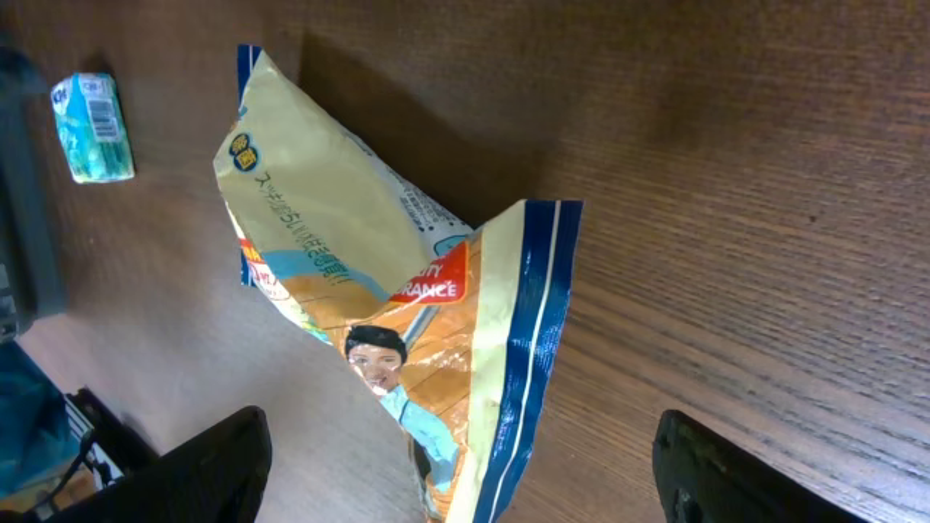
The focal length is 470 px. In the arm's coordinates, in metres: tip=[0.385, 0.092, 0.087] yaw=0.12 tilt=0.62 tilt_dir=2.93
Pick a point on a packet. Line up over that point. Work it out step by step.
Packet: pixel (85, 103)
Going straight down, the gripper lands at: (608, 304)
Gap right in the image ≈ -0.382 m
Gap up in the image ≈ 0.083 m
Image right, in the arm's axes = (cos(yaw), sin(yaw)) = (cos(0.12), sin(0.12)) = (0.993, 0.120)
Image up, in the arm's axes = (-sin(yaw), cos(yaw)) = (-0.120, 0.993)
Move = gap right × image right + gap up × image up = -0.382 × (0.993, 0.120) + 0.083 × (-0.120, 0.993) = (-0.389, 0.037) m
New position = tip + move = (0.385, 0.092) + (-0.389, 0.037) = (-0.004, 0.129) m
Distance to move = √((-0.389)² + 0.037²) = 0.391 m
Lined up already (within 0.02 m)? 0.391 ≥ 0.02, so no
